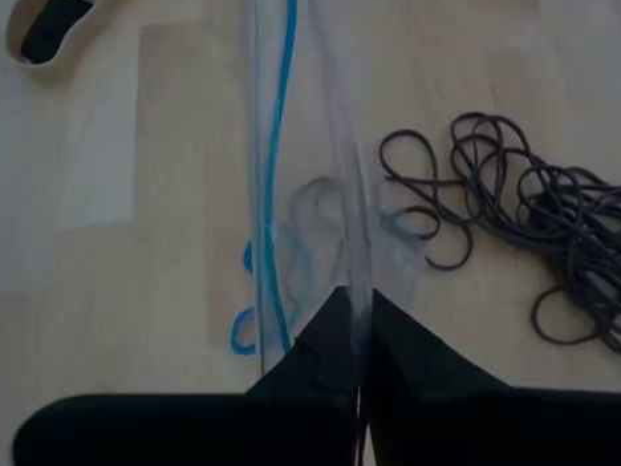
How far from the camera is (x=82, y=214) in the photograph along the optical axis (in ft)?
0.812

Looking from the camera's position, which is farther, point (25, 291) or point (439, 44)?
point (439, 44)

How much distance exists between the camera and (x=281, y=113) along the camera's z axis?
0.258 meters

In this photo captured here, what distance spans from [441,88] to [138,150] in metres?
0.184

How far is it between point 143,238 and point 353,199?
0.389 feet

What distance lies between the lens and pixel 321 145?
0.249m

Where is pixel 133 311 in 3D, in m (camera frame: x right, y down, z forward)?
(-0.094, 0.042, 0.228)

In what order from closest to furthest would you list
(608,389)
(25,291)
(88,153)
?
(608,389) < (25,291) < (88,153)

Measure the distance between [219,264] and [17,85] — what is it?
0.188m

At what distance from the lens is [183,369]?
217mm

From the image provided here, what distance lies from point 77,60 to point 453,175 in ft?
0.818

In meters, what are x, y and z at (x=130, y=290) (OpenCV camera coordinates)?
(-0.097, 0.031, 0.231)

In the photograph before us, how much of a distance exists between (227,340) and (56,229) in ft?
0.398

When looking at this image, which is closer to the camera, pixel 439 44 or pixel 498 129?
pixel 498 129

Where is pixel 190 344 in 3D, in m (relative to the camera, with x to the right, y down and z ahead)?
(-0.062, 0.057, 0.220)

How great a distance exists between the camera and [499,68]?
10.09 inches

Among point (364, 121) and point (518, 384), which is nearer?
point (518, 384)

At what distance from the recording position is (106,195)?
0.250m

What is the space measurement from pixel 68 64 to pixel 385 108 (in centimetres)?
20.7

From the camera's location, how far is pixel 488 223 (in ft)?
0.745

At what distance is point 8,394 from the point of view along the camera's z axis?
21.9cm

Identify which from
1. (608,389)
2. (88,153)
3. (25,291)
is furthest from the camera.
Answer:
(88,153)

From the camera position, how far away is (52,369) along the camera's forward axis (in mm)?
222
